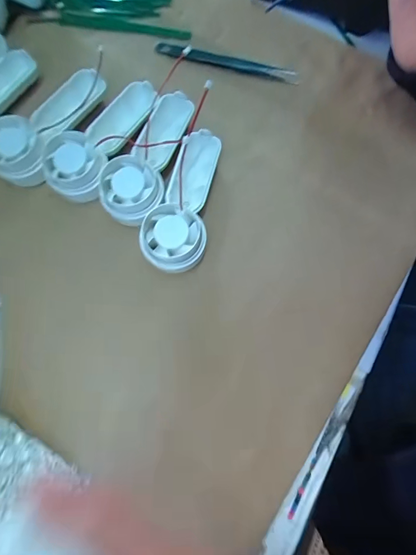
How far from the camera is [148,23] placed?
11.30 inches

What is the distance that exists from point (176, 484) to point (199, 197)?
20.4 centimetres

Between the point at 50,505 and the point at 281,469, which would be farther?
the point at 281,469

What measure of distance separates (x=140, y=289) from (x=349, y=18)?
0.964 ft

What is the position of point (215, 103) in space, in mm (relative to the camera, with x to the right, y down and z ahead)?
(6, -148, 267)

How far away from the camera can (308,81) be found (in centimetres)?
26.7

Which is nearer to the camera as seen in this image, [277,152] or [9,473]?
[9,473]

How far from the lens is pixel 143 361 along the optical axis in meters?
0.24

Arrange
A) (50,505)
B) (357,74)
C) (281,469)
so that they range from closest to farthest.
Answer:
(50,505) < (281,469) < (357,74)

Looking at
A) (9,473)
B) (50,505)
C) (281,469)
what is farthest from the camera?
(281,469)

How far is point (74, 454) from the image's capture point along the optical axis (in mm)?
210

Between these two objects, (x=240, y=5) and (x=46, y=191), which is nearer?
(x=46, y=191)

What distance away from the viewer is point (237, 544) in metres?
0.19

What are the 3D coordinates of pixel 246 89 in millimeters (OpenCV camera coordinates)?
(33, -162, 270)

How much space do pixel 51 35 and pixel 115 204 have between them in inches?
7.99

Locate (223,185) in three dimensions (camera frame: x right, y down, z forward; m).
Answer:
(0.012, -0.075, 0.253)

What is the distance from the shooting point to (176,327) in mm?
240

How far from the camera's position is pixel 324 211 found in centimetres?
24.6

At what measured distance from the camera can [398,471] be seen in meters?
0.22

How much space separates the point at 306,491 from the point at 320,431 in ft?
0.13

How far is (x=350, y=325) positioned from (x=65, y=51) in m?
0.36

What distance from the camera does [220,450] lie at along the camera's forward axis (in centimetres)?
21.6

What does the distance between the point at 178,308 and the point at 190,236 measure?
2.21 inches
